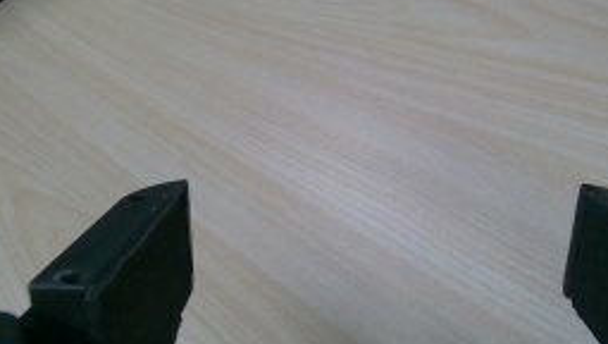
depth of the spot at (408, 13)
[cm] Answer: It's 23 centimetres away.
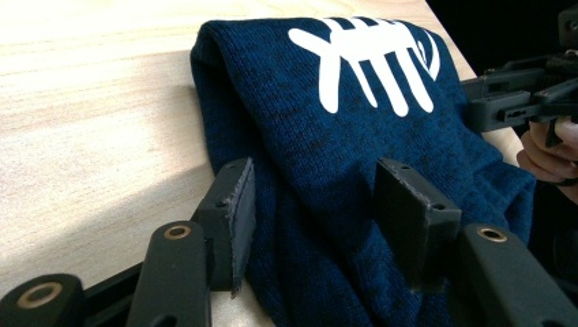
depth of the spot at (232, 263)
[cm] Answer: It's 7 centimetres away.
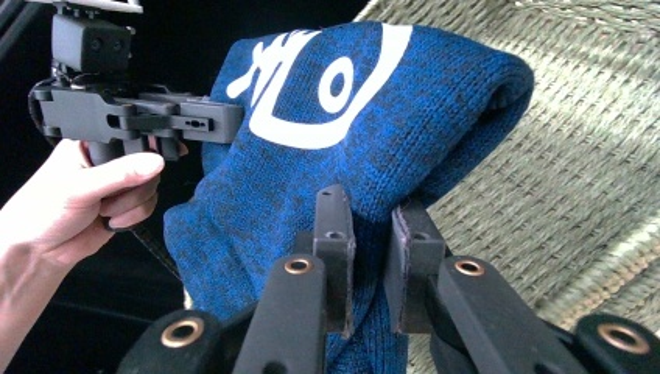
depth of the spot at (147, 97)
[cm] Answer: It's 24 centimetres away.
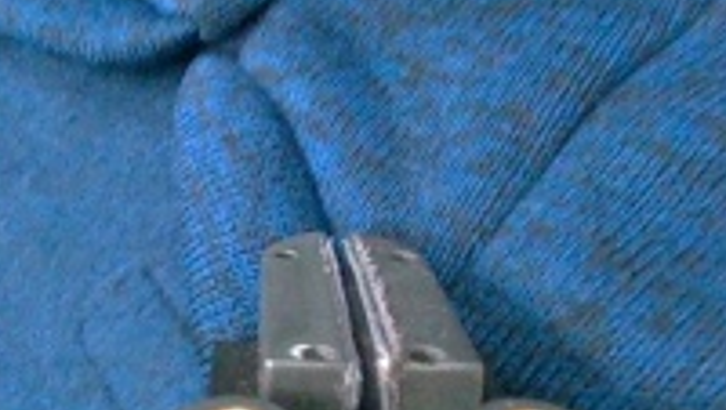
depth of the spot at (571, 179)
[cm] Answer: It's 10 centimetres away.
